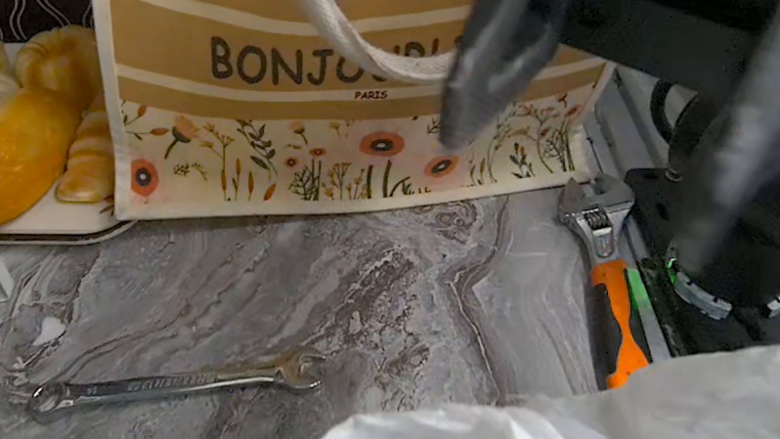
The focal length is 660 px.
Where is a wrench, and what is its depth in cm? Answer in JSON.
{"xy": [48, 399], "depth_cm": 40.0}
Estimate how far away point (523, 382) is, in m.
0.393
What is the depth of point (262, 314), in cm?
44.0
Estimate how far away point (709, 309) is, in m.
0.403
